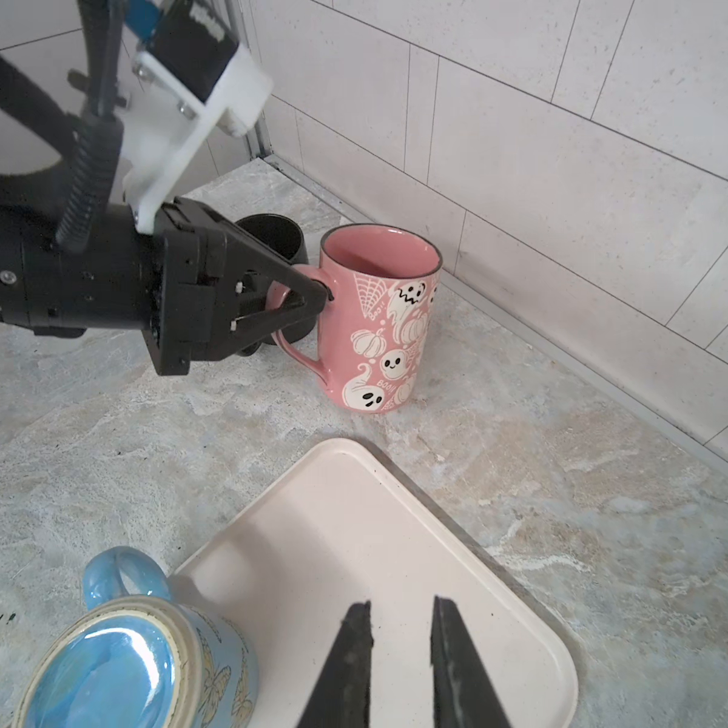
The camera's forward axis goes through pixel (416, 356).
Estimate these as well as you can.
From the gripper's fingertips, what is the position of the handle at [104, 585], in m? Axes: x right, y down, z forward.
(-0.166, 0.050, 0.136)
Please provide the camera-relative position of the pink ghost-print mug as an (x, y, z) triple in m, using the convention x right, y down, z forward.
(-0.012, -0.038, 0.281)
